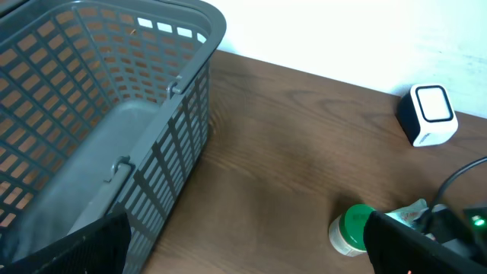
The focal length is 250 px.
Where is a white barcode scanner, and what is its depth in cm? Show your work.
Position in the image: (424, 114)
Opposite edges: (415, 85), (436, 143)
Span in the image = √((436 − 415)² + (143 − 85)²) = 62 px
True span ≈ 13.8 cm
Depth = focal length × true span / span in the image = 250 × 13.8 / 62 = 55.6 cm
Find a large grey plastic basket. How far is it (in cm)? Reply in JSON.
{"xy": [105, 72], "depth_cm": 47.6}
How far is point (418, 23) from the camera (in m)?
0.50
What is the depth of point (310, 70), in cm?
67.4
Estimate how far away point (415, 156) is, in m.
0.54
